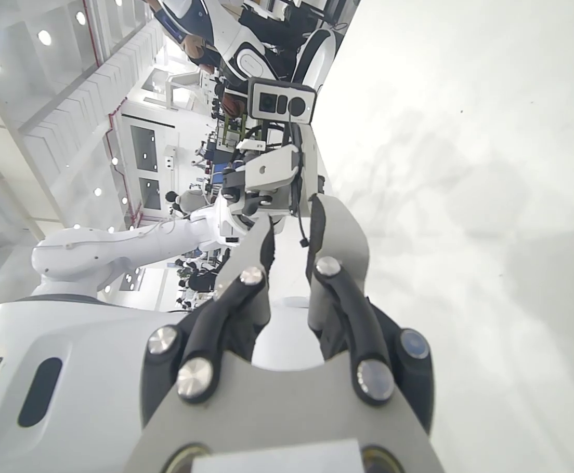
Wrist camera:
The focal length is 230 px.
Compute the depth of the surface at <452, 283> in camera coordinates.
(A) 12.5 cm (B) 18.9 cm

B

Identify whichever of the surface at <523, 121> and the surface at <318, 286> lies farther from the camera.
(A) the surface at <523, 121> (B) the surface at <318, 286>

A

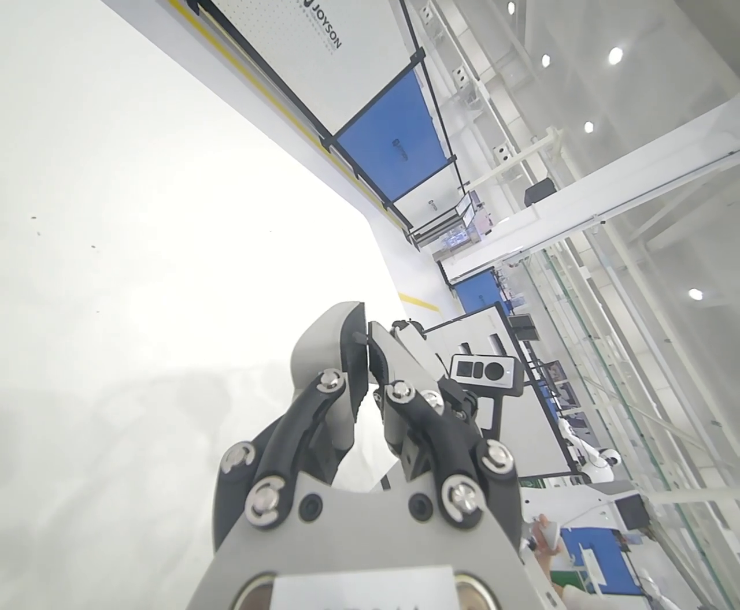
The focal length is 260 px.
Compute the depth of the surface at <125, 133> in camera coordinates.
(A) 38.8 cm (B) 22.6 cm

B

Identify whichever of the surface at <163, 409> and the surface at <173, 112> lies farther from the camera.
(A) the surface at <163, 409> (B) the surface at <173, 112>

B

